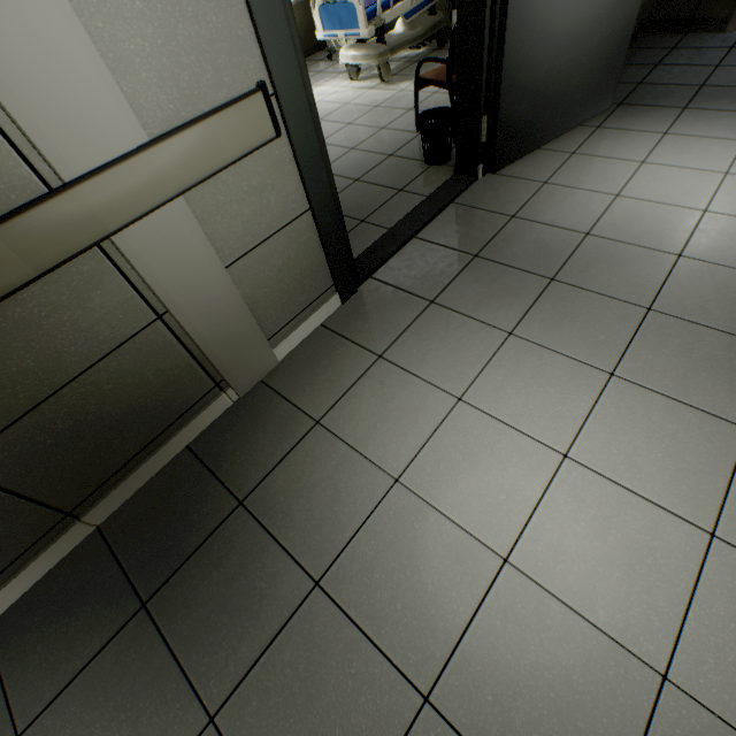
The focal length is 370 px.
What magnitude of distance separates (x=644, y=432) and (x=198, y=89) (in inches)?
84.7

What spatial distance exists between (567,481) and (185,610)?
5.18ft

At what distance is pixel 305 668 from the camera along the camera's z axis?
1249mm

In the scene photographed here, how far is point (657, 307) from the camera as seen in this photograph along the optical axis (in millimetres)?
1906

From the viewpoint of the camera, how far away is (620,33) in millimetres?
2822

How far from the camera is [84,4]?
100cm

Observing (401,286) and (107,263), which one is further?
(401,286)

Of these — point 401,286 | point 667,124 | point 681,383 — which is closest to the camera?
point 681,383

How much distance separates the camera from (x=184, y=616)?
4.63 ft

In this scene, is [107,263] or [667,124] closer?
[107,263]

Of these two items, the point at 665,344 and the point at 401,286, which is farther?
the point at 401,286

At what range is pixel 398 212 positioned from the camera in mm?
2904

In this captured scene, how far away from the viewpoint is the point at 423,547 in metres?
1.41

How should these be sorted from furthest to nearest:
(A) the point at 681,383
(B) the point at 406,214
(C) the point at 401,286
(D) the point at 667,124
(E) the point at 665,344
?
1. (D) the point at 667,124
2. (B) the point at 406,214
3. (C) the point at 401,286
4. (E) the point at 665,344
5. (A) the point at 681,383

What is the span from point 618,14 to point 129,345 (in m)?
3.94

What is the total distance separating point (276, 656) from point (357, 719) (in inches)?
12.9

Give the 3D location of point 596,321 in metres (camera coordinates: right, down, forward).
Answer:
(1.19, -0.24, 1.92)

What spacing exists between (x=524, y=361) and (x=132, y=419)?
1860mm

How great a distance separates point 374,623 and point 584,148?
3622 mm

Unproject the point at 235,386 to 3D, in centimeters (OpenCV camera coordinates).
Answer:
(-71, 10, 196)

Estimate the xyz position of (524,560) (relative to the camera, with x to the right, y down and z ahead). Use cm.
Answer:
(57, 70, 133)

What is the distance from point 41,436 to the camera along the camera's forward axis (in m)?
1.38

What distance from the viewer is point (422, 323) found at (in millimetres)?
2127
